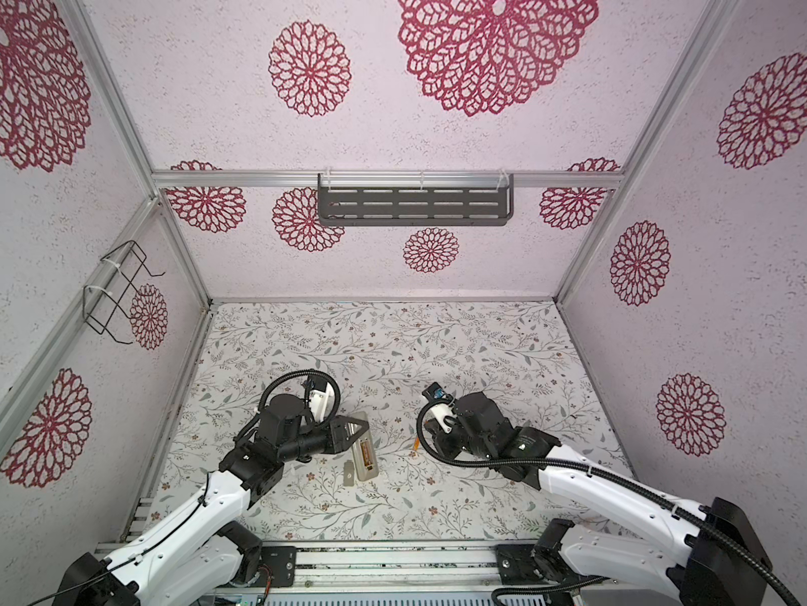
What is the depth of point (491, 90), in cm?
81.1
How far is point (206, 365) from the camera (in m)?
1.082
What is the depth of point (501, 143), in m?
0.897
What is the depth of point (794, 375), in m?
0.599
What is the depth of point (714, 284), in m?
0.732
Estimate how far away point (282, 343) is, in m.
1.131
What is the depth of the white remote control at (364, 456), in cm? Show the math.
Edge pixels: (360, 434), (369, 477)
Physical size ≈ 8.3 cm
Size in pixels = √((369 − 360)² + (477 − 434)²) = 44 px
Focal length ≈ 380 px
Distance = focal length × physical size / size in pixels = 380 × 8.3 / 44 = 71.7 cm
